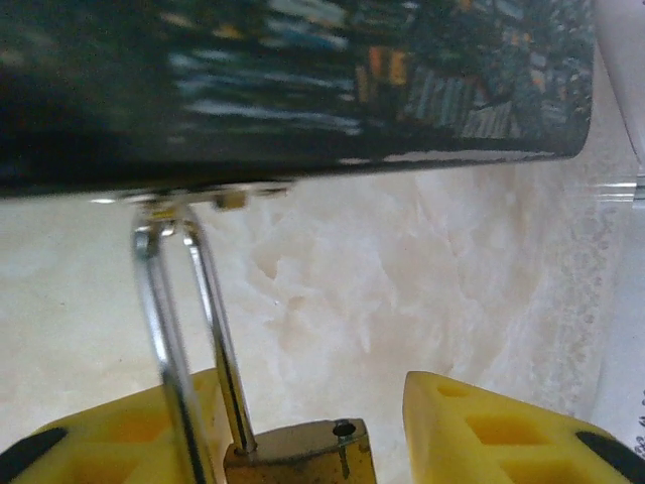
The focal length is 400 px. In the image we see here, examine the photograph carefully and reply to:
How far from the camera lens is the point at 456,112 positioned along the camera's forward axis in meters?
0.069

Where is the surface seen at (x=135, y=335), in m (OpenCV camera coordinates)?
(-0.055, 0.027, 0.119)

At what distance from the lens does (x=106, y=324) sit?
0.373 feet

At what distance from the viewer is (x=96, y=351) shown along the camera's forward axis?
112 millimetres

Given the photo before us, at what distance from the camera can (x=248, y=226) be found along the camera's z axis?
14.2cm

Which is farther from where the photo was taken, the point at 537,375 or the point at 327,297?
the point at 537,375

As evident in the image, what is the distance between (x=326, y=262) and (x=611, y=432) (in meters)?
0.586

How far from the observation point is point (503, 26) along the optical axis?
77mm

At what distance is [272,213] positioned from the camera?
149 millimetres

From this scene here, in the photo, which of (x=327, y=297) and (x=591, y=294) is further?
(x=591, y=294)

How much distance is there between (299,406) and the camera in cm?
16.6

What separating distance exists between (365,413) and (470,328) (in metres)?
0.104

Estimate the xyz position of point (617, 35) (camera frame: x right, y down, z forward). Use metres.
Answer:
(0.298, -0.207, 0.388)

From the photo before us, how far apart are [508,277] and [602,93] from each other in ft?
0.865

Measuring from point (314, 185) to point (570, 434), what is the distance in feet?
0.392

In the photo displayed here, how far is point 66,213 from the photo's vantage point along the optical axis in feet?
0.343

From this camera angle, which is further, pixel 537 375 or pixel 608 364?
pixel 608 364

